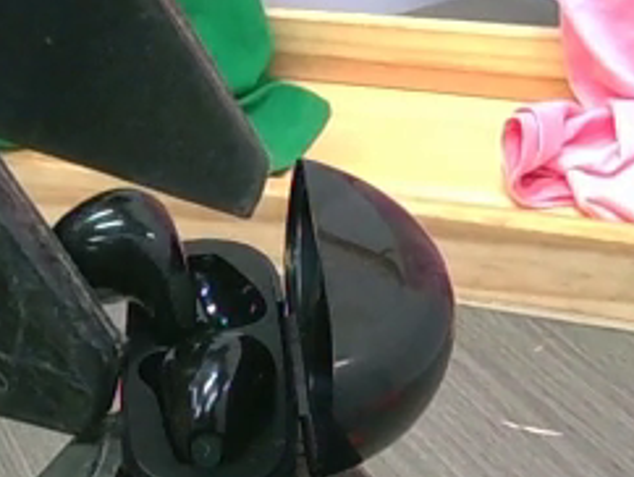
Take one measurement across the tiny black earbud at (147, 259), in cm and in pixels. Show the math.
Actual size ≈ 1.1 cm
Edges: (102, 290), (178, 239)
Size in the image = √((178 - 102)² + (290 - 239)²) = 92 px
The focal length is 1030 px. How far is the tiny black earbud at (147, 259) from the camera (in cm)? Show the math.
Depth = focal length × actual size / size in the image = 1030 × 1.1 / 92 = 12.3 cm
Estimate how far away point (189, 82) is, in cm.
19.8
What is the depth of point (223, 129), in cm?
20.1
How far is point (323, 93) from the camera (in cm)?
70.8
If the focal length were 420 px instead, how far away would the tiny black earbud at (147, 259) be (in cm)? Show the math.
Depth = focal length × actual size / size in the image = 420 × 1.1 / 92 = 5.0 cm
